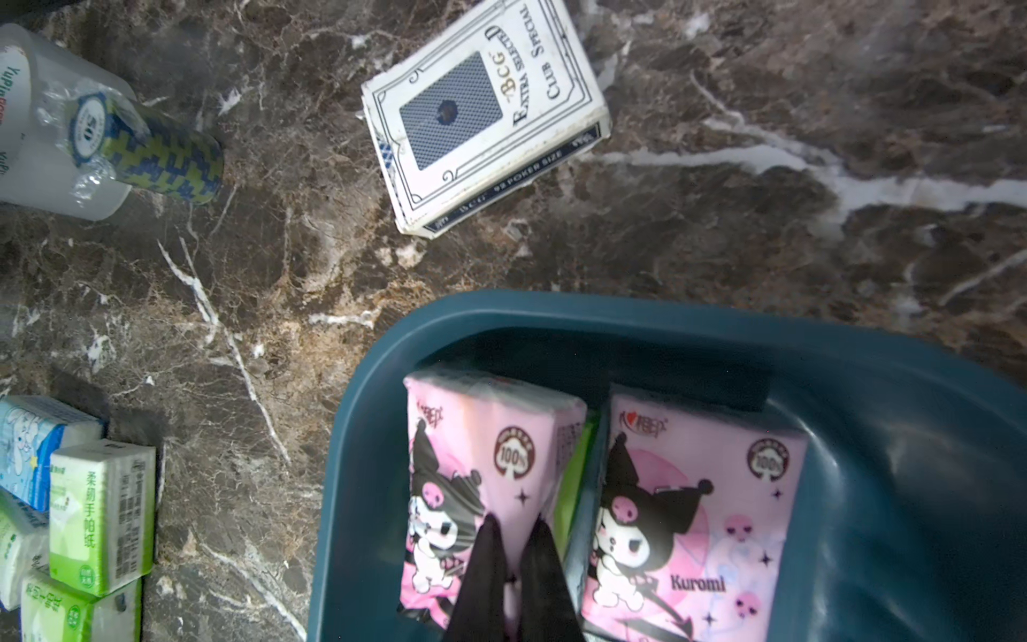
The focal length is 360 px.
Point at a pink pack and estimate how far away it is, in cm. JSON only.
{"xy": [700, 484], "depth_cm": 10.5}
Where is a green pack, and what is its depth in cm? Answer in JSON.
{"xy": [91, 620], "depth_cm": 21.3}
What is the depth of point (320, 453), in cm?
19.1
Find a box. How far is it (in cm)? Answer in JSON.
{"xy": [490, 105], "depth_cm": 14.2}
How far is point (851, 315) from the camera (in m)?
0.12
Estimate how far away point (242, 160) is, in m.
0.21
